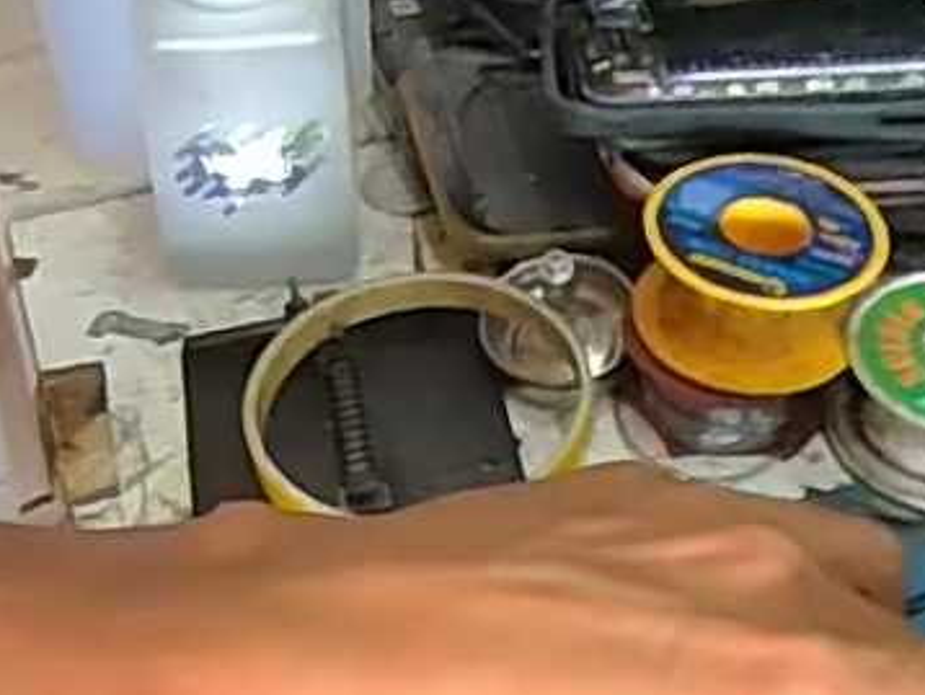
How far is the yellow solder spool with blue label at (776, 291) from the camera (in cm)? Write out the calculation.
Edge pixels: (638, 276), (882, 276)
True size: about 5.8 cm
Size in the image = 882 - 638 = 244 px
Focal length: about 1460 px
Distance from the camera = focal length * true size / size in the image = 1460 * 5.8 / 244 = 34.7 cm
